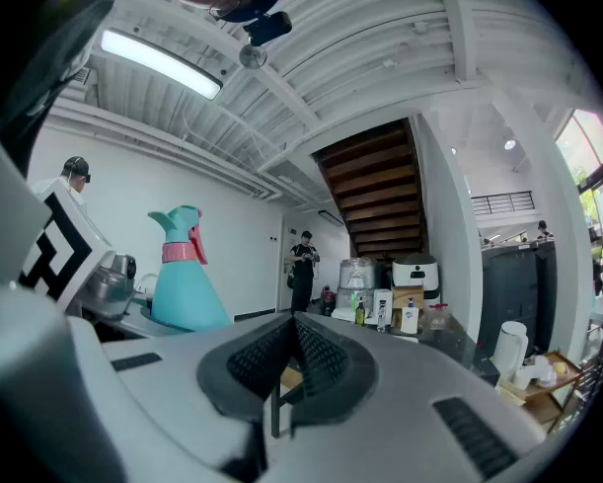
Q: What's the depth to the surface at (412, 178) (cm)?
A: Estimated at 164.9 cm.
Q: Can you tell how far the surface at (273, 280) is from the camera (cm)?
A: It's roughly 286.5 cm from the lens.
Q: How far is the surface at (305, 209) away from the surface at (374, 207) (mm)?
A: Estimated: 1767 mm.
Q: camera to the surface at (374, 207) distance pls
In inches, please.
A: Depth: 87.8 in.
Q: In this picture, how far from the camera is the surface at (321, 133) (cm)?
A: The camera is 143.3 cm from the surface at (321, 133).
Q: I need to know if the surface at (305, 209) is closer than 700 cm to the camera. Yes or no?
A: Yes
